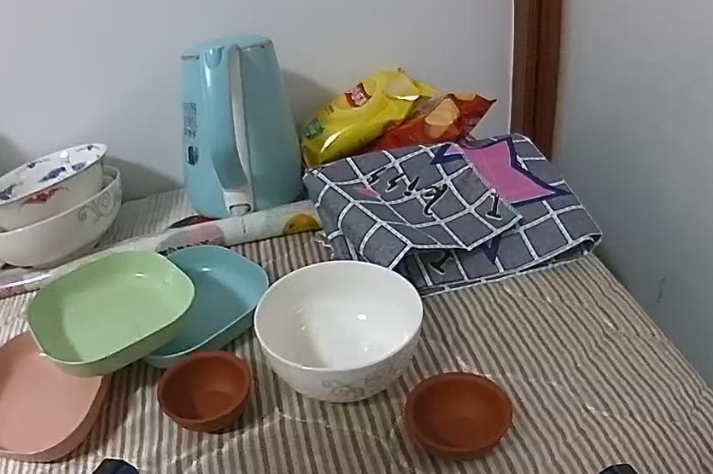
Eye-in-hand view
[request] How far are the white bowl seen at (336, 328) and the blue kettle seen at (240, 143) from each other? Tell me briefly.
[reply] Approximately 24.4 cm.
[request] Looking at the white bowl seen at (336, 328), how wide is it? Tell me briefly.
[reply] I'd put it at 11.7 cm.
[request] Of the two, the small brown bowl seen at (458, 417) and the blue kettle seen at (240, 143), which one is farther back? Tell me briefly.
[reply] Probably the blue kettle.
